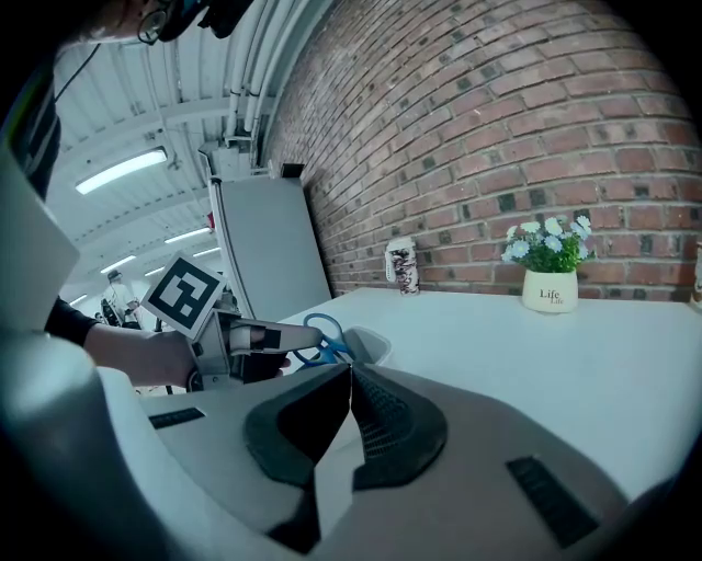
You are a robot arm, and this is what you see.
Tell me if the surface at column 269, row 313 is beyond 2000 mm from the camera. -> no
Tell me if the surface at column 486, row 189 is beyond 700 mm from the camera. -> no
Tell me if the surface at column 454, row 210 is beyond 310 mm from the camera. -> yes
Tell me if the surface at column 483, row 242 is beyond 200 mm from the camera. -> yes
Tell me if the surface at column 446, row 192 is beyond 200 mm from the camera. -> yes
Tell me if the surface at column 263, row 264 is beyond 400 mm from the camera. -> yes
